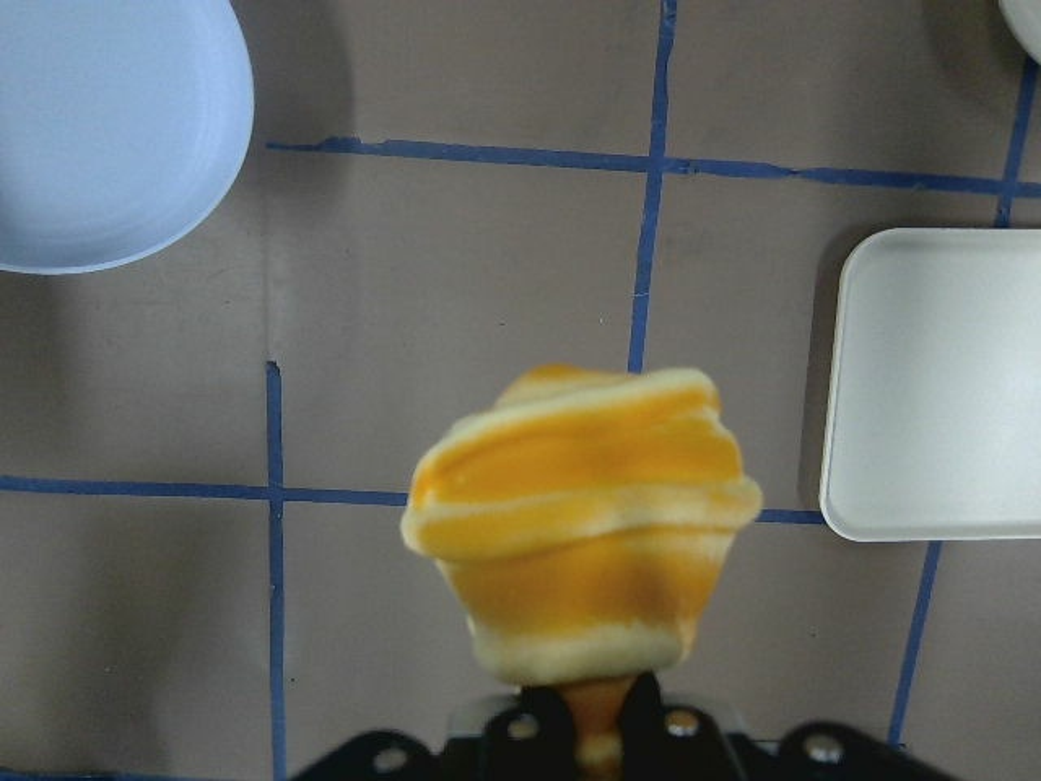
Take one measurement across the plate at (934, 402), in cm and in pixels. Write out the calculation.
True size ≈ 22.1 cm
Edge pixels: (930, 230), (930, 539)
Size in pixels = 539 − 230 = 309 px
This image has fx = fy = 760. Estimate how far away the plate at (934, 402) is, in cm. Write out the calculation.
Distance from the camera = focal length × true size ÷ size in pixels = 760 × 22.1 ÷ 309 = 54.4 cm
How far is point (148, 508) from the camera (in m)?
0.53
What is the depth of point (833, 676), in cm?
58.0
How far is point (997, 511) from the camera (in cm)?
54.8
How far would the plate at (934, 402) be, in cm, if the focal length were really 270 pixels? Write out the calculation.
Distance from the camera = focal length × true size ÷ size in pixels = 270 × 22.1 ÷ 309 = 19.3 cm
